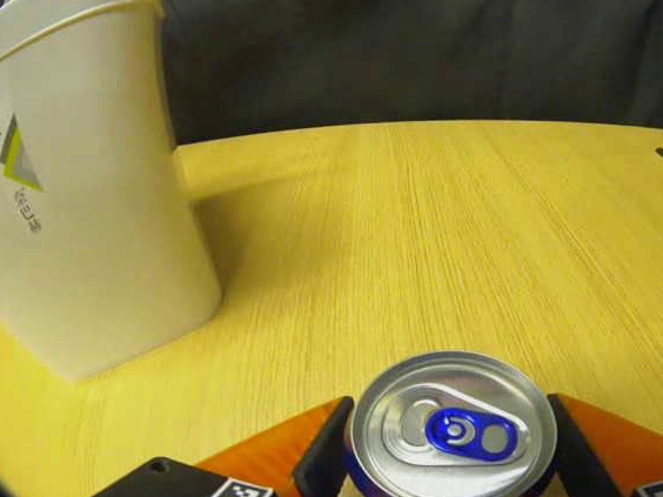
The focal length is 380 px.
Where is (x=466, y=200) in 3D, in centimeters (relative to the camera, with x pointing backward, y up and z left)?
(-33.8, 5.3, -12.8)

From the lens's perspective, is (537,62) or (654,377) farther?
(537,62)

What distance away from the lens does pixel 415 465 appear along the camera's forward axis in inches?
3.79

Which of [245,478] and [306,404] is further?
[306,404]

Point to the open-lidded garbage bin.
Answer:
(55,205)

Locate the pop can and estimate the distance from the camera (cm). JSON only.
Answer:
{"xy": [450, 437], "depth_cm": 9.8}

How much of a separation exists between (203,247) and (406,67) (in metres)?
0.47

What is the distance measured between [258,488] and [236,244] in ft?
0.89

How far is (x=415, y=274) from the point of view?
0.27 m

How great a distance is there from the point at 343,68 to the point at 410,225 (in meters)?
0.38

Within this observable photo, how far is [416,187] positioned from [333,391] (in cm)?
25.0

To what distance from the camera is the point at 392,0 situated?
447 mm

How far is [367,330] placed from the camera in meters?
0.24

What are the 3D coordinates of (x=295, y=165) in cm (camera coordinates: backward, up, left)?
(-44.6, 11.3, 4.8)

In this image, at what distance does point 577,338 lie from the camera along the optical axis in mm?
193

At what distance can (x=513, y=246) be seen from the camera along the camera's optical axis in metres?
0.28

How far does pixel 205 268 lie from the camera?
0.26m

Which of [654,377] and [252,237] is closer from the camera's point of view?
[654,377]

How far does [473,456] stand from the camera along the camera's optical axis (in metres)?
0.09
